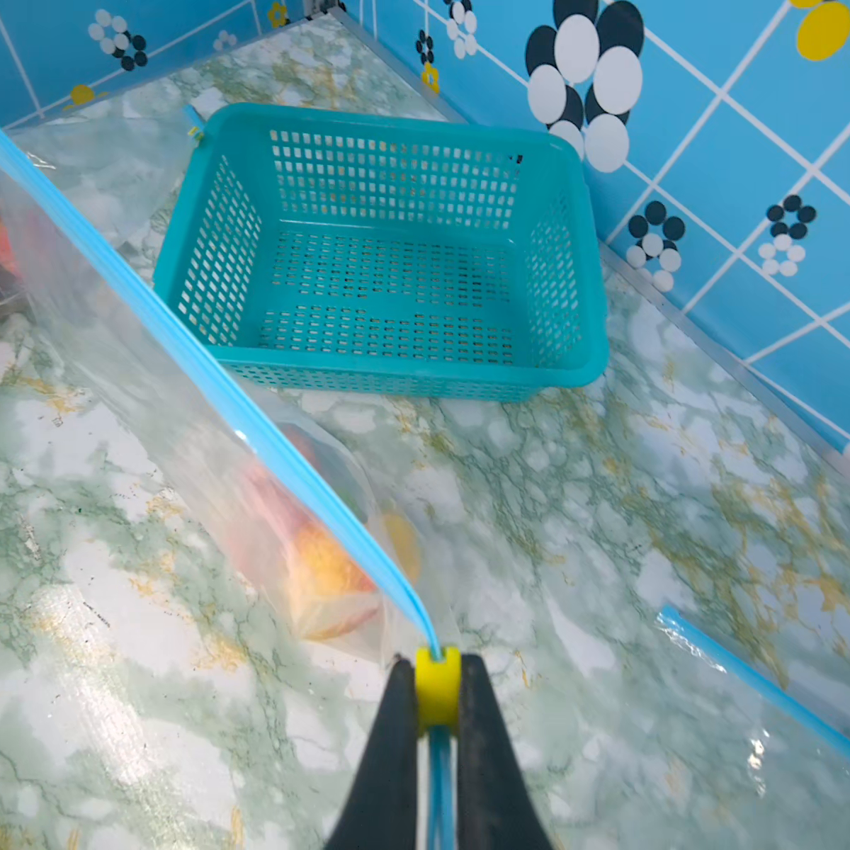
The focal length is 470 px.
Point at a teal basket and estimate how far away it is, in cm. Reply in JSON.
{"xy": [378, 255], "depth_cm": 52.8}
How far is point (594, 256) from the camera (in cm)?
40.8
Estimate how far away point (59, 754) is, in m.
0.323
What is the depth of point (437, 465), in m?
0.435
